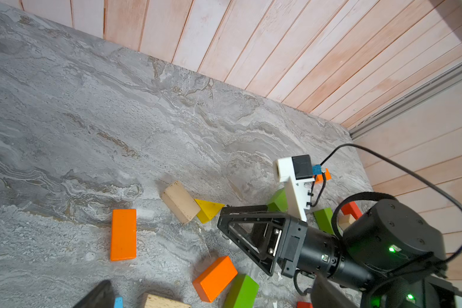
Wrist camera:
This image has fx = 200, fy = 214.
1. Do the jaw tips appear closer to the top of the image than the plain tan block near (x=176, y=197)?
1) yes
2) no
2) no
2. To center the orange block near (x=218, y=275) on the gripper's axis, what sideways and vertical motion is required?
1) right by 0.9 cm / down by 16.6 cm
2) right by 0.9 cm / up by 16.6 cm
1) right by 0.9 cm / down by 16.6 cm
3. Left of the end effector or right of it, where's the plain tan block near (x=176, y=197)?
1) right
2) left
2) left
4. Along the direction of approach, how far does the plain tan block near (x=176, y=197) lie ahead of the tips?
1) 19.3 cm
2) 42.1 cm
1) 19.3 cm
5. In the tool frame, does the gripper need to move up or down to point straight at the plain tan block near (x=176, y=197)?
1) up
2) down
2) down
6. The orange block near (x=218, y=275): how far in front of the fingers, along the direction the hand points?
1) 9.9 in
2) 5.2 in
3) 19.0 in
2) 5.2 in
